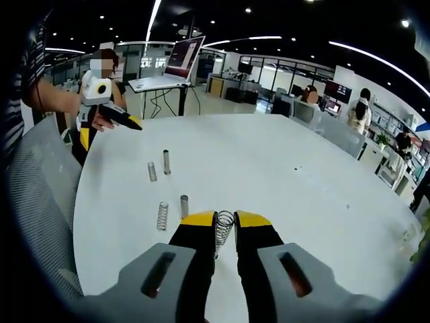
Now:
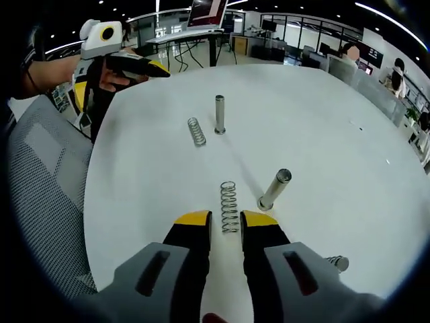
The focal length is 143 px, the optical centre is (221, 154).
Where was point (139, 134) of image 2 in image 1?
[116, 168]
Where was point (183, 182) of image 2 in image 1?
[139, 201]
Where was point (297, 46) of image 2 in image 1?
[270, 88]
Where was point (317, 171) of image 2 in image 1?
[230, 203]
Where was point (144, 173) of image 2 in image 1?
[118, 193]
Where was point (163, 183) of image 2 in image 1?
[128, 200]
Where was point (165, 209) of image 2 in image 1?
[128, 214]
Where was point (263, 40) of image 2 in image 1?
[238, 83]
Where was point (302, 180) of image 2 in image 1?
[215, 208]
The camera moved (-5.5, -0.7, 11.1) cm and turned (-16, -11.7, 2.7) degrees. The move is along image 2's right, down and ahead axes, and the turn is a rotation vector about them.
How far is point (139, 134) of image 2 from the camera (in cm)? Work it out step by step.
Match in image 1: (116, 168)
Lens distortion: too large to triangulate
Estimated depth: about 21.4 cm
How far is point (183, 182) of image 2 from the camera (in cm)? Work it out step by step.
Match in image 1: (139, 201)
Lens distortion: too large to triangulate
Estimated depth: about 15.3 cm
